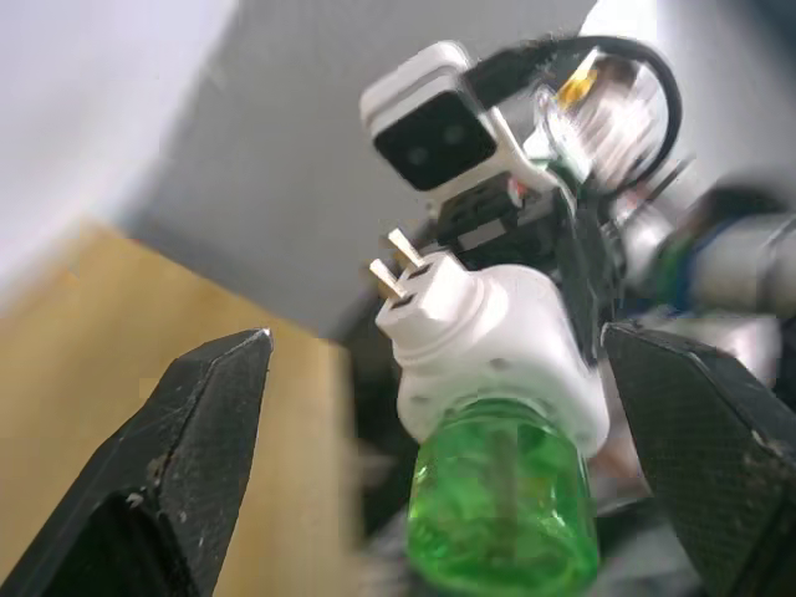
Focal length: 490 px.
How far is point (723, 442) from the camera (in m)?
0.067
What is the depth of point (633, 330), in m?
0.097
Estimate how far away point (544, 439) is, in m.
0.114
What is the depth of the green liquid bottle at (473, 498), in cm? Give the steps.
Actual size ≈ 4.0 cm
Edges: (412, 498), (588, 498)
Size in the image = 588 - 412 = 176 px
Distance = focal length * actual size / size in the image = 490 * 4.0 / 176 = 11.1 cm
